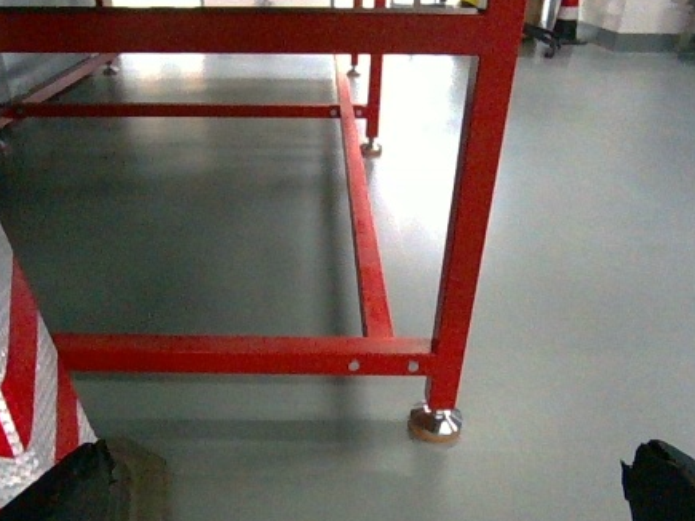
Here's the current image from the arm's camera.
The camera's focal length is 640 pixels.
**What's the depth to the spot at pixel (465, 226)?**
75.6 cm, roughly.

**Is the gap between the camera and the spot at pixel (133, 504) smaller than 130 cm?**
Yes

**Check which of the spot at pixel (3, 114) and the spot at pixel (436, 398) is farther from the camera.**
My answer is the spot at pixel (3, 114).

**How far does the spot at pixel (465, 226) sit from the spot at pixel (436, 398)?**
They're about 25.8 cm apart.

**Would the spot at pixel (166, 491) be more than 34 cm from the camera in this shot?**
Yes

